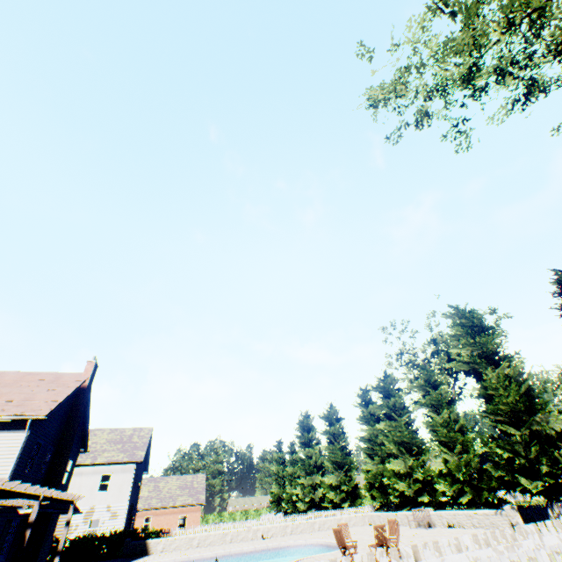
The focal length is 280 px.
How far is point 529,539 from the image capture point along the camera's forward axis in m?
4.96

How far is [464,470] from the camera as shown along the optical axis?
67.2ft

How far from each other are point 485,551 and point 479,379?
63.9ft

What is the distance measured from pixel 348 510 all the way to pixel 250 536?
11200mm

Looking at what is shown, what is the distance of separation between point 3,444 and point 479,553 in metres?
20.5

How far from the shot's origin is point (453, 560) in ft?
14.5

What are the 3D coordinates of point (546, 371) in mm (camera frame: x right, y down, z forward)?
(52317, 17900, 55344)

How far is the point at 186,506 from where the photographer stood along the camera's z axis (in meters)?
43.8

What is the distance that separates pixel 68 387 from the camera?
19.2m

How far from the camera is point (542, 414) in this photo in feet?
55.8

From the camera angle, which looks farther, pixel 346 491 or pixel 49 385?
pixel 346 491

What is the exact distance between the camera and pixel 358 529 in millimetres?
22531

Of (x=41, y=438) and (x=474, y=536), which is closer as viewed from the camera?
(x=474, y=536)

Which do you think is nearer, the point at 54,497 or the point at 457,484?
the point at 54,497

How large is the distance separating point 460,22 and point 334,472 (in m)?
39.2

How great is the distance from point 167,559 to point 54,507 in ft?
24.0

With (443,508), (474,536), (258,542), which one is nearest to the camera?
(474,536)

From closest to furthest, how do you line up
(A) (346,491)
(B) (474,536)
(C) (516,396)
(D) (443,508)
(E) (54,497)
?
(B) (474,536)
(E) (54,497)
(C) (516,396)
(D) (443,508)
(A) (346,491)

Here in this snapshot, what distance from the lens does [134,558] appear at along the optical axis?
62.2 feet

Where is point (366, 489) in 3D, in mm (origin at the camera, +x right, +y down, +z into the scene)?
(8350, 20341, 27406)

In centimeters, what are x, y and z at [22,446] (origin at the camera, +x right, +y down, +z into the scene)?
(-1341, 858, 1457)

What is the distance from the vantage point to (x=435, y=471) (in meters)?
20.8

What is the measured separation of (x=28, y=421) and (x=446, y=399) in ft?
94.7
